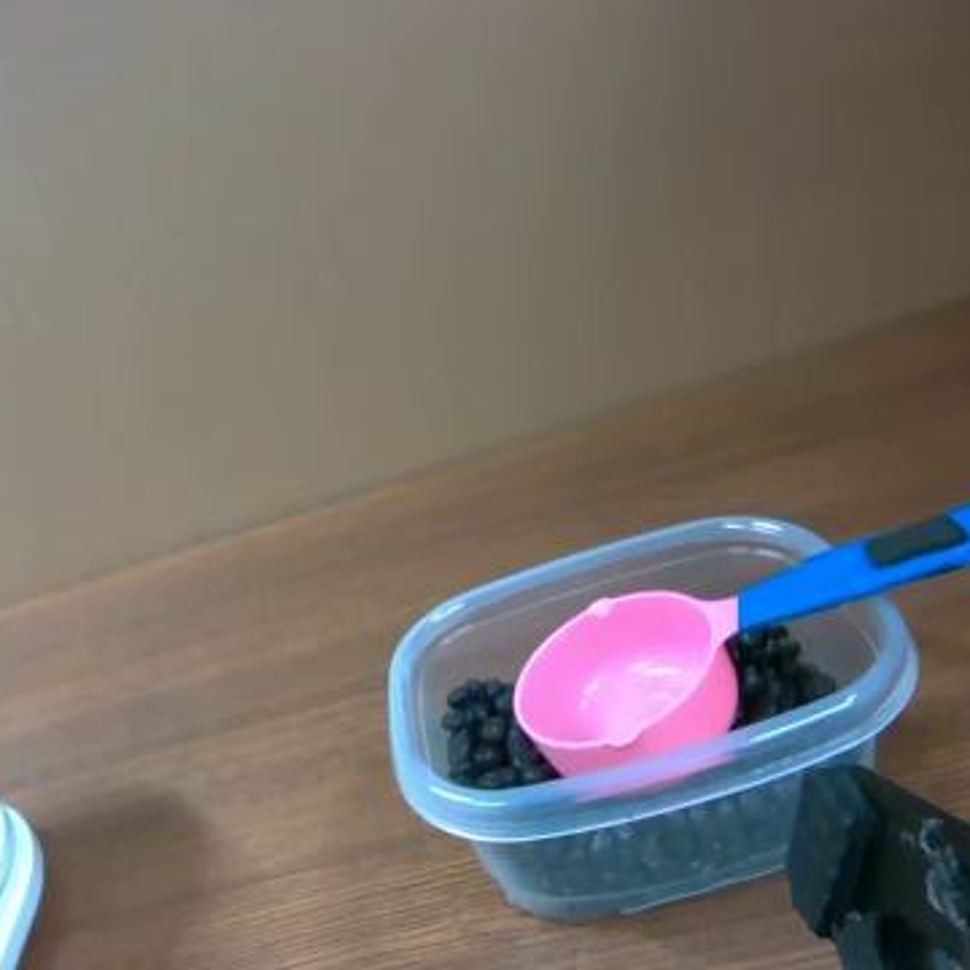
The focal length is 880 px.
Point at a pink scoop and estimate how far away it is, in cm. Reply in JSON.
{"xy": [629, 685], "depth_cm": 30.7}
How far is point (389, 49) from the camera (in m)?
0.525
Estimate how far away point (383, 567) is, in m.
0.531
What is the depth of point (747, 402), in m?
0.570
